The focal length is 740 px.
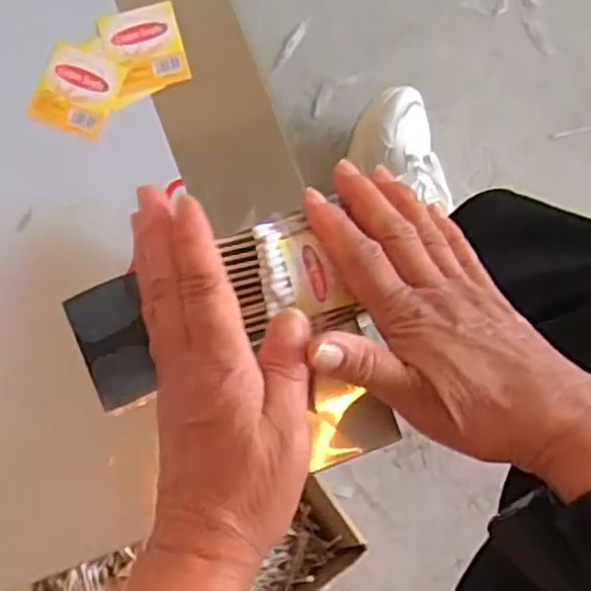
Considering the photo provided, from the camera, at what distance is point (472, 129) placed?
85.9cm

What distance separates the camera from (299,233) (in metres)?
0.36

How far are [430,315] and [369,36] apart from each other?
71.7 centimetres

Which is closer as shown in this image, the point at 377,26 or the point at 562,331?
the point at 562,331

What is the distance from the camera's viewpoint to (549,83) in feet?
2.94

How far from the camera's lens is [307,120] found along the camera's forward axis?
2.842ft

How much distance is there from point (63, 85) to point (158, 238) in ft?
0.37

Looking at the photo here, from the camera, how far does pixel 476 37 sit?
89.9cm

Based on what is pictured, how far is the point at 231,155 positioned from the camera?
1.249 feet

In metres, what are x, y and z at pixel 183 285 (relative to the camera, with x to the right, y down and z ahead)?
(-0.048, -0.004, 0.317)

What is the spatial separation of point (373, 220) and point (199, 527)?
16.7 cm

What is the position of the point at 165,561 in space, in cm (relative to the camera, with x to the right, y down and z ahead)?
(-5.2, 10.5, 28.7)

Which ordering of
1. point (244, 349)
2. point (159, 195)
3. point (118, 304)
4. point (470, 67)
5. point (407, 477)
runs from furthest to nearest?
point (470, 67) > point (407, 477) > point (118, 304) > point (159, 195) > point (244, 349)

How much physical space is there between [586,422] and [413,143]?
0.52 m

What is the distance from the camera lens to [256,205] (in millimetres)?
375

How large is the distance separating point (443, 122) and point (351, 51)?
0.18 metres

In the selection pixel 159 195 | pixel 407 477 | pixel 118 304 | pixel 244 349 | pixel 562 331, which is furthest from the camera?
pixel 407 477

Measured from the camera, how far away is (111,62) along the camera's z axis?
382mm

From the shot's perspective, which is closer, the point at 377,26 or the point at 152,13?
the point at 152,13

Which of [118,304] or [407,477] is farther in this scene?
[407,477]

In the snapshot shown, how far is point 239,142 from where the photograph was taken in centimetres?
38.2

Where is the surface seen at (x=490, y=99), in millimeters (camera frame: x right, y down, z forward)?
(224, -225, 868)

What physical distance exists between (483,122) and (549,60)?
0.12 metres
